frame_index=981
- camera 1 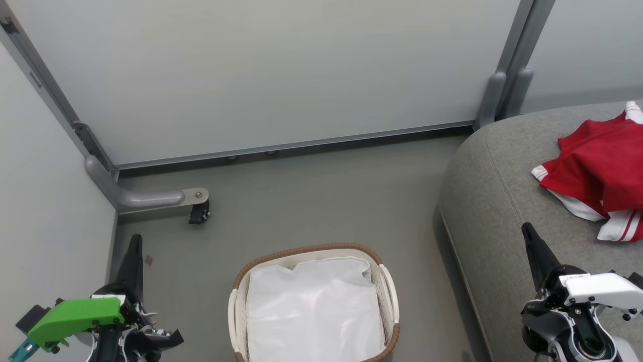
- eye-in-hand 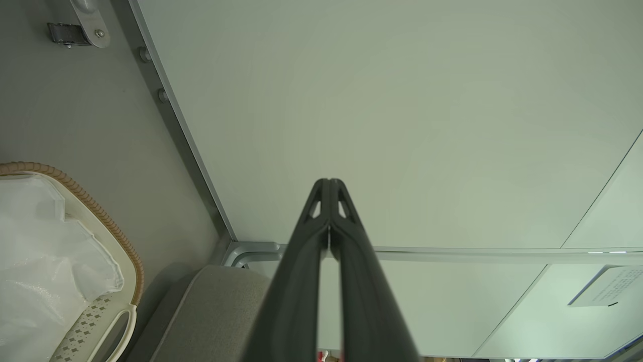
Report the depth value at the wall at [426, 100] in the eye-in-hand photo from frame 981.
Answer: 21.0 inches
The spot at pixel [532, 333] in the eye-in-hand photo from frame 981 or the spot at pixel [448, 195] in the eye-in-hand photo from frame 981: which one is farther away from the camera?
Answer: the spot at pixel [532, 333] in the eye-in-hand photo from frame 981
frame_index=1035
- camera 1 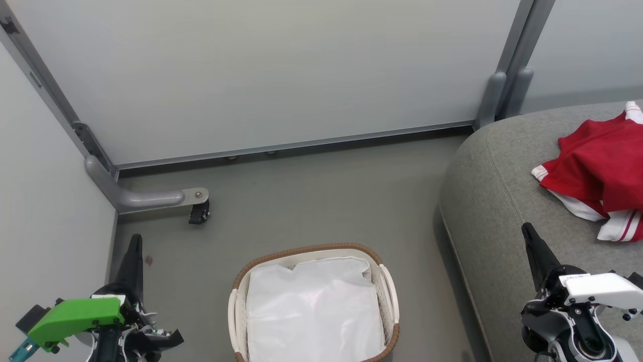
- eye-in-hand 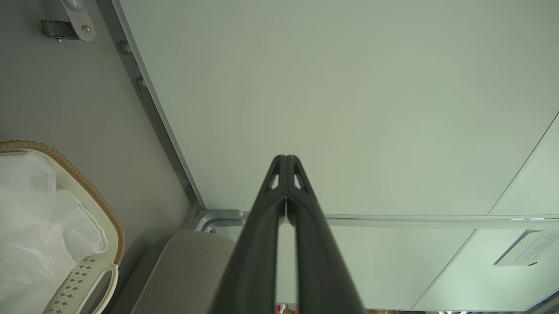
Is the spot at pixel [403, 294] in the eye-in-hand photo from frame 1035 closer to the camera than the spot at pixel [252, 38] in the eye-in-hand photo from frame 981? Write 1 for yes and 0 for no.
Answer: 0
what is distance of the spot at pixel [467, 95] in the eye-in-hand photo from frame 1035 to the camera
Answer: 20.1 inches
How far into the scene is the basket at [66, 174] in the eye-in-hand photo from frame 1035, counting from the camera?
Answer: 12.6 inches
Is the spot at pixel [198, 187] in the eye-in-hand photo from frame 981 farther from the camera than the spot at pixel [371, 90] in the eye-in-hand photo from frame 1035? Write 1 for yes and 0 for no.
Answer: 1
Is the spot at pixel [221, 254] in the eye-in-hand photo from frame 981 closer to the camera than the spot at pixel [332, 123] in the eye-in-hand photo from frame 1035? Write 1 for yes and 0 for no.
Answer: 0
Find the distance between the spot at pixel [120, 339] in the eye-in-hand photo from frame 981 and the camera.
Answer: 14.3 inches
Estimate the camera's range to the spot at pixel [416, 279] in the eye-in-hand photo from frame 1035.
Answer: 41.9 inches
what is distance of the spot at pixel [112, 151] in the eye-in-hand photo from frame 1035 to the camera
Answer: 21.6 inches
